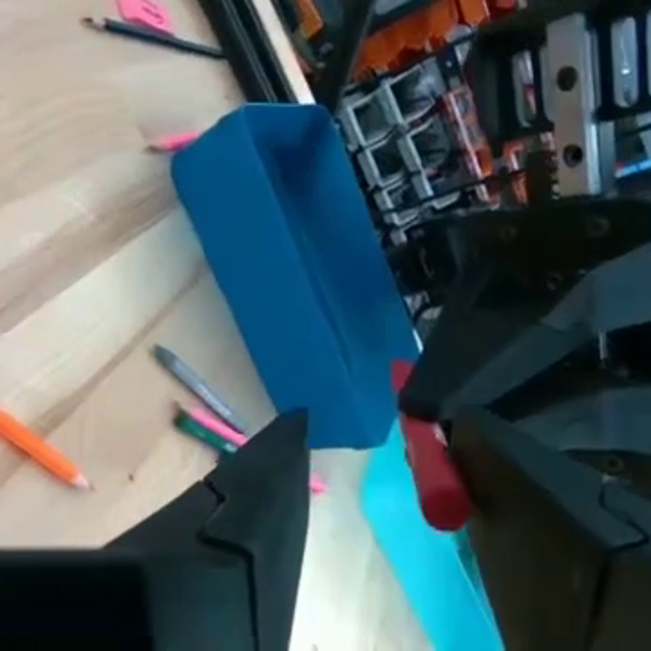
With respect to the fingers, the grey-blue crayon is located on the left.
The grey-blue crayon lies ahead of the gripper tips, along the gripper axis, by 0.216 meters.
